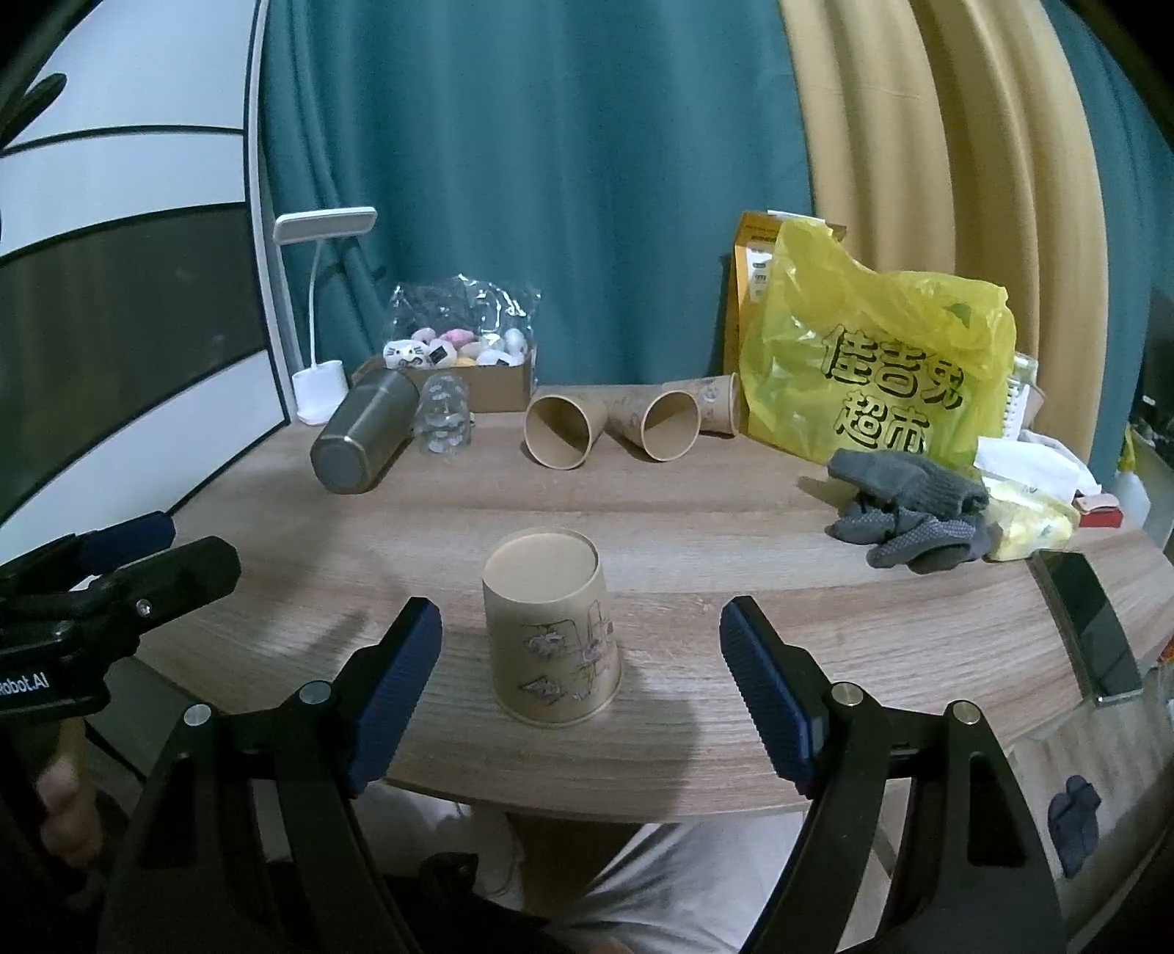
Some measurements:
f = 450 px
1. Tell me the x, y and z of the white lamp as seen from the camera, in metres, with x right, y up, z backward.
[-0.401, 0.143, -0.605]
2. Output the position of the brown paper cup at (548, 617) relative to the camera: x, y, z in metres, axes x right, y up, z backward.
[-0.013, -0.054, -0.175]
